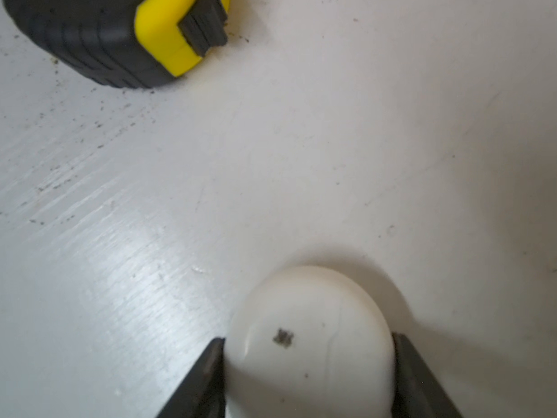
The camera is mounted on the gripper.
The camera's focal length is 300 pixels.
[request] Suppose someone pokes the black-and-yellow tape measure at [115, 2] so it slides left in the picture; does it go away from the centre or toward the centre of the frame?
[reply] away from the centre
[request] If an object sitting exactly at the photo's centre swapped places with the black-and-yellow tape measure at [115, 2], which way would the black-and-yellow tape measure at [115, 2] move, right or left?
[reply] right
